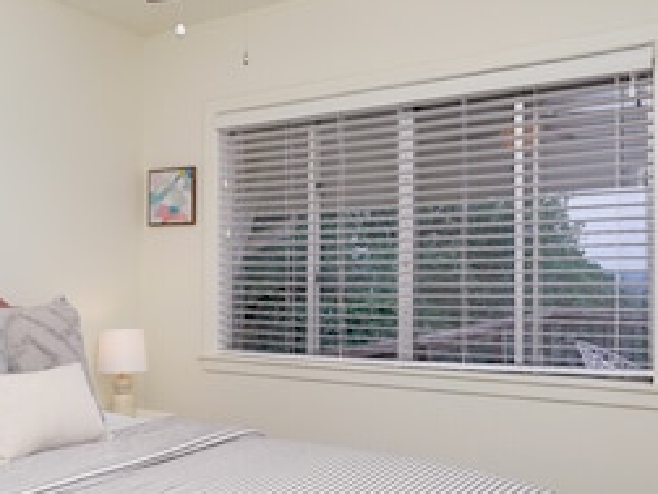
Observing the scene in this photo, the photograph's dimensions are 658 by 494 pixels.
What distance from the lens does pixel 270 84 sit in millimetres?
3635

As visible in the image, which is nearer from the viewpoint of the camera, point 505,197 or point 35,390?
point 35,390

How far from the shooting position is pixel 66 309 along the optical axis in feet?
8.97

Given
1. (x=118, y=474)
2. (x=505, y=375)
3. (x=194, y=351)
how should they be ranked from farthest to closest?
(x=194, y=351) → (x=505, y=375) → (x=118, y=474)

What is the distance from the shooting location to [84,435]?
230cm

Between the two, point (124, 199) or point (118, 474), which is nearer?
point (118, 474)

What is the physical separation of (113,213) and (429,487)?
2.36 m

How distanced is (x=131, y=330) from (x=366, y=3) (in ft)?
5.84

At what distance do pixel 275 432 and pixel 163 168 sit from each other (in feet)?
4.76

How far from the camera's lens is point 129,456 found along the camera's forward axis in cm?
211

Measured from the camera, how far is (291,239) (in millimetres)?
3676

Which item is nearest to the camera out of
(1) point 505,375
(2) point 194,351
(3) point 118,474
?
(3) point 118,474

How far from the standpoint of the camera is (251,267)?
3.75 meters

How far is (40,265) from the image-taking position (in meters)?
3.31

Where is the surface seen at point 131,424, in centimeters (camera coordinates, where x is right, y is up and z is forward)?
(-72, -64, 267)

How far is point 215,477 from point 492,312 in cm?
159

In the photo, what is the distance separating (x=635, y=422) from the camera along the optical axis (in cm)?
293

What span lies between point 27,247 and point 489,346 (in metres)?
2.00

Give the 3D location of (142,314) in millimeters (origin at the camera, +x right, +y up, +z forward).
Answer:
(-994, -359, 3909)

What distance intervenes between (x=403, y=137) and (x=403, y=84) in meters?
0.22

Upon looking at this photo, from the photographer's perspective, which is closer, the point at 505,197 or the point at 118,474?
the point at 118,474

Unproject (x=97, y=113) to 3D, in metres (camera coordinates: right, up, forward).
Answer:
(-1.15, 0.66, 3.68)
